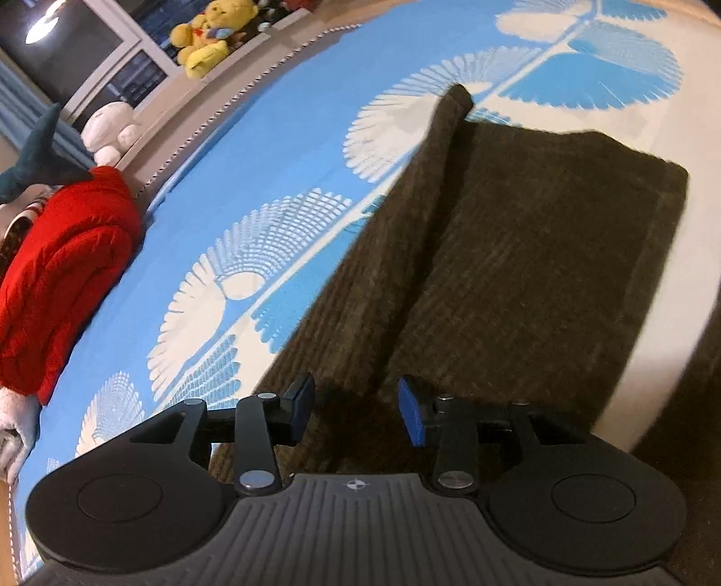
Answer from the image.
camera depth of the pants at pixel x=517, y=248 = 17.2 centimeters
distance camera to the spot at pixel x=86, y=332 = 57.6 centimeters
3D distance between the spot at pixel x=308, y=106 and the pants at pixel x=517, y=248 = 46.5 centimeters
the spot at pixel x=239, y=418 distance to camera = 8.1 centimeters
further back: the spot at pixel x=308, y=106 or the spot at pixel x=244, y=532 = The spot at pixel x=308, y=106
the spot at pixel x=160, y=316 observed depth = 38.0 centimeters
the spot at pixel x=72, y=270 camera distance = 50.5 centimeters
